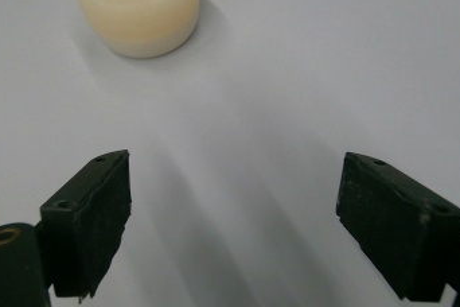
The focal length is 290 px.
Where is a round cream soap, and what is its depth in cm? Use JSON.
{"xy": [141, 15], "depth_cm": 14.2}
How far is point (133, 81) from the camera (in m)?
0.162
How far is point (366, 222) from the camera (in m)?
0.075
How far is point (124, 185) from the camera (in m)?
0.084
